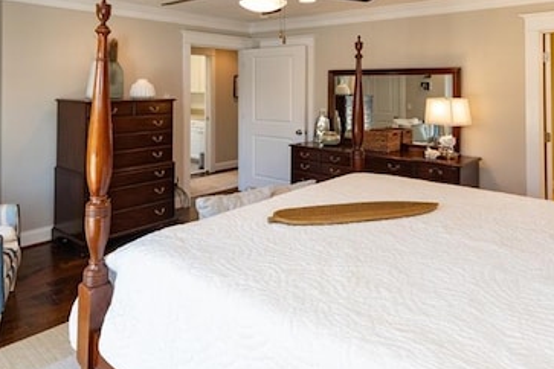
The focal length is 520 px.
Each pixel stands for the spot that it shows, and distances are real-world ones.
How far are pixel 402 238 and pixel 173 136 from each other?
3832 mm

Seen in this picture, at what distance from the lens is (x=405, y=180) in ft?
10.8

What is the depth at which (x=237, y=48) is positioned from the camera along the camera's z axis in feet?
21.8

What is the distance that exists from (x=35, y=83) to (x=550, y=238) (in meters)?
4.25

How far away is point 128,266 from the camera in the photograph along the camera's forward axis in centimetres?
182

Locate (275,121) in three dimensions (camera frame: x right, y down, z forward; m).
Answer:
(-0.03, -0.77, 6.51)

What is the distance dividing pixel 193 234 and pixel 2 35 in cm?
340

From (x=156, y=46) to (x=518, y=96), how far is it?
3.58 m

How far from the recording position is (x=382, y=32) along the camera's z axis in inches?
219

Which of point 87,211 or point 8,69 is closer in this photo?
point 87,211

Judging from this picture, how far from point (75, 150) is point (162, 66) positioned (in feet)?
5.35

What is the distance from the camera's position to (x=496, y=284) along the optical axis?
160 cm

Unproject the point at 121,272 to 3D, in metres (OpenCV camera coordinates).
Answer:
(-0.57, 0.32, 1.84)

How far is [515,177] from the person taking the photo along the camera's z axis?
4851 millimetres

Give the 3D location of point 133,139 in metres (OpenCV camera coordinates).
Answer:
(-1.32, -0.41, 4.74)

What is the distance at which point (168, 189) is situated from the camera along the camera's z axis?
5.13 m

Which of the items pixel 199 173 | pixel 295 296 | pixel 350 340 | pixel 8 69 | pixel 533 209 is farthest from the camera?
pixel 199 173

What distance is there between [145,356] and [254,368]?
0.51 m

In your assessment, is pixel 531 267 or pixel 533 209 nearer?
pixel 531 267

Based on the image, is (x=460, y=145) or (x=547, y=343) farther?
(x=460, y=145)

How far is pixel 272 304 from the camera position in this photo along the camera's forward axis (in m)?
1.42

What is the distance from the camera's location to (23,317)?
3167 mm

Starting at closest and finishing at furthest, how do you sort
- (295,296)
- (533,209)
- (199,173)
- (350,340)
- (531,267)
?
(350,340)
(295,296)
(531,267)
(533,209)
(199,173)
